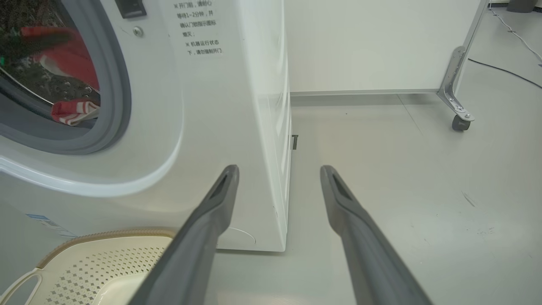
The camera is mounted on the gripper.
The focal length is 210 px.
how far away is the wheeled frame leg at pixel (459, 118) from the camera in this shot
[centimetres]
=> About 61.8cm from the camera.
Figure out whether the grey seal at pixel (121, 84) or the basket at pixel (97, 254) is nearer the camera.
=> The grey seal sits closer.
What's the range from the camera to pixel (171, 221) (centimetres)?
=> It's about 34.5cm away.
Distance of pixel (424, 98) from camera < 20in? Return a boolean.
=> false
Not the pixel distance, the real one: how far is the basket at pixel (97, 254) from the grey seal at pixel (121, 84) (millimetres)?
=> That's roughly 347mm.
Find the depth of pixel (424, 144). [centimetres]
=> I'd say 61.5cm.
